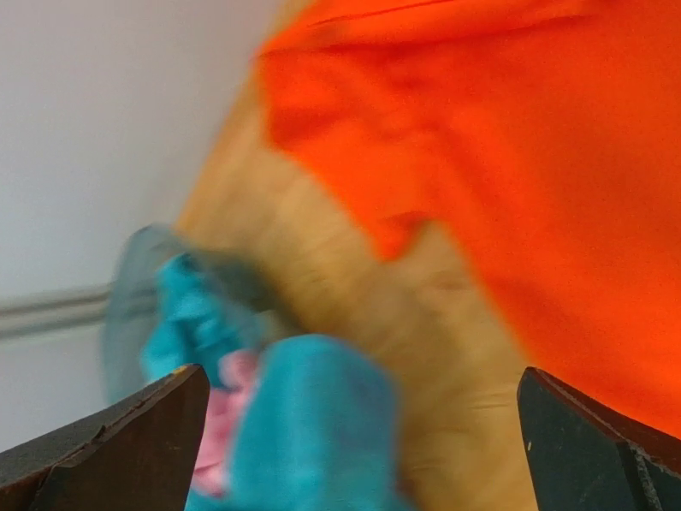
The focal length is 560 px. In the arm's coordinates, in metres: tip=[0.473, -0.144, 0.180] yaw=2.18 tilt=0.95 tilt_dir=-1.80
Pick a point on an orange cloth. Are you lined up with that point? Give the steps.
Orange cloth: pixel (644, 148)
Spot straight below the gripper: (605, 296)
Gap right in the image ~ 0.011 m
Gap up in the image ~ 0.070 m
Image right, in the arm's axes = (cos(yaw), sin(yaw)) = (cos(2.18), sin(2.18)) = (-0.572, 0.820)
Image up, in the arm's axes = (-sin(yaw), cos(yaw)) = (-0.820, -0.572)
Move = gap right * image right + gap up * image up = 0.011 * (-0.572, 0.820) + 0.070 * (-0.820, -0.572) = (-0.064, -0.031) m
New position = tip + move = (0.473, -0.144) + (-0.064, -0.031) = (0.409, -0.175) m
Length of the move = sqrt((-0.064)**2 + (-0.031)**2) = 0.071 m
Lined up (within 0.02 m)? 0.071 >= 0.02, so no
